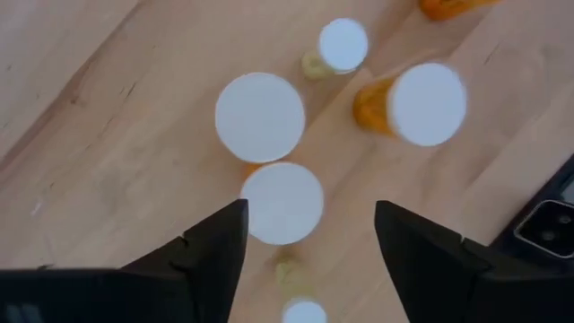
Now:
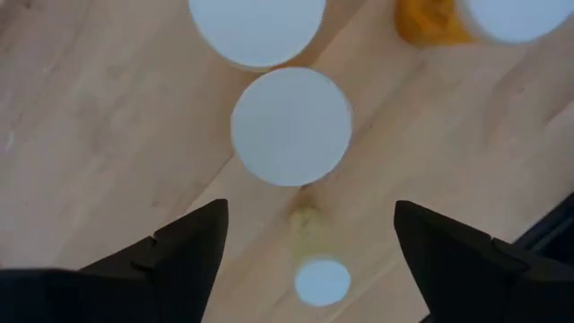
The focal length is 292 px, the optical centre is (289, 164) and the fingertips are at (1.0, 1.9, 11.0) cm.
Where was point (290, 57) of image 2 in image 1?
[279, 157]
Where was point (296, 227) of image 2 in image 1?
[281, 274]
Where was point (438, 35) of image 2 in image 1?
[383, 128]
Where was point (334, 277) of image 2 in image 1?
[314, 316]
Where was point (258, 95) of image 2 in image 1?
[259, 182]
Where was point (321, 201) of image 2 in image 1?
[301, 255]
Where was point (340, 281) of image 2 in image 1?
[318, 318]
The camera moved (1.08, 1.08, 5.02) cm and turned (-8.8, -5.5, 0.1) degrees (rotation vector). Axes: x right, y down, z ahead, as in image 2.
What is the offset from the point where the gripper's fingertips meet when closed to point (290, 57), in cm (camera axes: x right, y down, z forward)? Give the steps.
In image 1: (279, 157)
Lens distortion: small
With the camera's turn undone = (279, 157) rotated by (8.8, 5.5, -0.1) degrees = (307, 112)
Shift in y = 112 - 57 = 55 px
Pixels from centre = 112 - 164 = -52 px
Depth = (focal length * move down - pixels from centre * move ahead) / shift = (292 * 1.08 - (-52) * 5.02) / 55 = (315.36 - (-261.04)) / 55 = 576.4 / 55 = 10.5 cm
Right of the camera = (x - centre x) * depth / focal length = (290 - 289) * 10.5 / 292 = 0.0 cm
Down from the camera = (y - centre y) * depth / focal length = (57 - 164) * 10.5 / 292 = -3.8 cm
From the fingertips = (right, down, depth) - fingertips = (0.0, -3.8, 10.5) - (1.0, 1.9, 11.0) = (-1.0, -5.7, -0.5) cm
Would closing now pinch that exact spot? no
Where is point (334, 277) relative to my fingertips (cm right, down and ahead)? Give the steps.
In image 1: (314, 316)
Lens distortion: small
With the camera's turn undone = (314, 316) rotated by (8.8, 5.5, -0.1) degrees = (340, 264)
Shift in y = 264 - 277 = -13 px
Pixels from centre = 264 - 164 = 100 px
Depth = (focal length * move down - pixels from centre * move ahead) / shift = (292 * 1.08 - 100 * 5.02) / (-13) = (315.36 - 502) / (-13) = -186.64 / (-13) = 14.4 cm
Right of the camera = (x - centre x) * depth / focal length = (334 - 289) * 14.4 / 292 = 2.2 cm
Down from the camera = (y - centre y) * depth / focal length = (277 - 164) * 14.4 / 292 = 5.6 cm
From the fingertips = (right, down, depth) - fingertips = (2.2, 5.6, 14.4) - (1.0, 1.9, 11.0) = (1.2, 3.7, 3.4) cm
Would closing now pinch that exact spot? no
